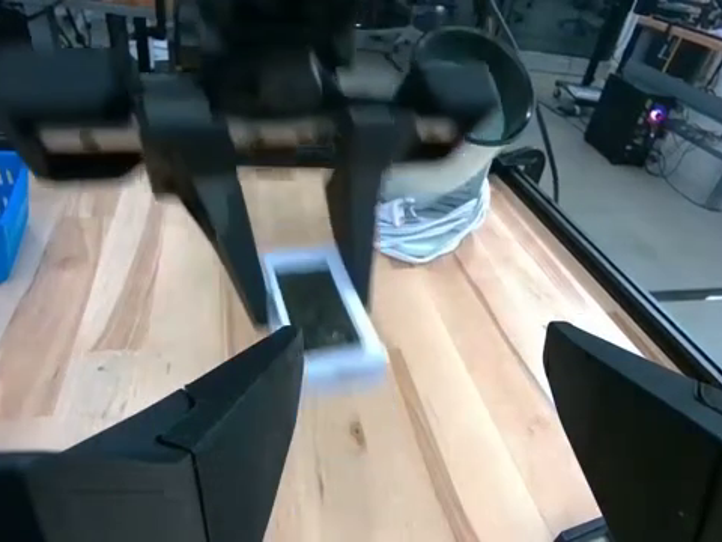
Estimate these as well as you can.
[request] What's the extra depth of the spot at (527, 289) beyond the spot at (417, 384) (cm)? Number only.
[reply] 10.7
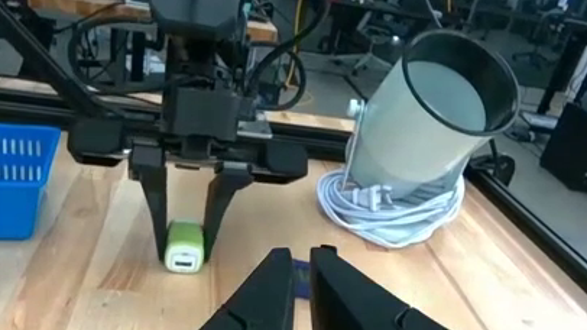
[request] What's the extra depth of the spot at (333, 61) beyond the spot at (151, 142) (cm)? Number only.
[reply] 397.4
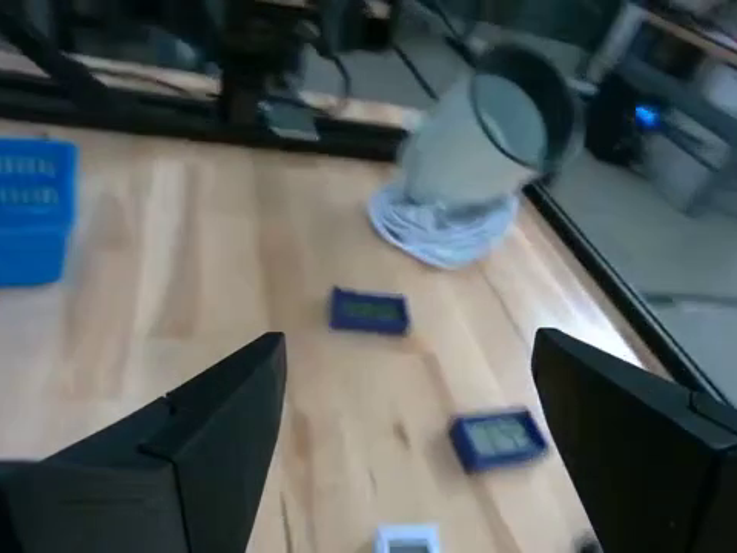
[request] What's the extra depth of the spot at (636, 229) beyond the spot at (364, 112) (cm)? Number only.
[reply] 199.7
